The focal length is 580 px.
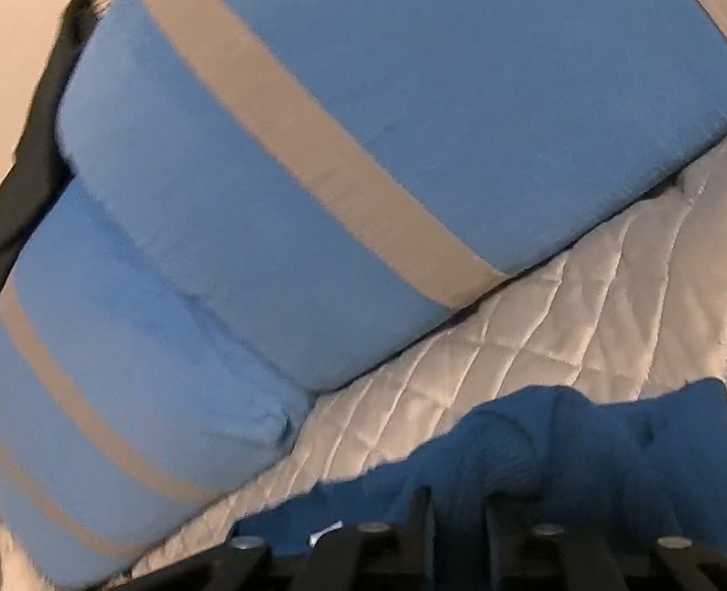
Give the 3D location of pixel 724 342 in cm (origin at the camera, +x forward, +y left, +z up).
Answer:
(19.4, -13.8, -1.6)

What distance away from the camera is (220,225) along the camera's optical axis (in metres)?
0.370

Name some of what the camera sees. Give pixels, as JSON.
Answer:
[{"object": "small white label", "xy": [318, 534]}]

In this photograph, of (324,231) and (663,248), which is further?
(324,231)

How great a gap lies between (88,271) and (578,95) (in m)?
0.405

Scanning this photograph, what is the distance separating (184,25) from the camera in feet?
1.013

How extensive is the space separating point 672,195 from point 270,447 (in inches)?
14.30

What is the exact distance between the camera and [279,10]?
11.03 inches

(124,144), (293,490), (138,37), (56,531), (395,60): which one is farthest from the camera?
(56,531)

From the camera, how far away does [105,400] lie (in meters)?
0.498

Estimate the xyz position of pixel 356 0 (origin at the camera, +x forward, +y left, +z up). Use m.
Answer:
(0.263, 0.008, 0.146)

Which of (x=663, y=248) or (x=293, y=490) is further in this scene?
(x=293, y=490)

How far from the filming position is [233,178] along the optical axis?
34.5 cm

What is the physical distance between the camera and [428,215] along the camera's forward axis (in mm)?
315

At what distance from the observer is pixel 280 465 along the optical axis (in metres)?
0.484

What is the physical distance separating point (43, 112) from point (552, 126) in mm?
415

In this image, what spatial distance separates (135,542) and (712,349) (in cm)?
65.6

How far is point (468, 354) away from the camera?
0.350 m
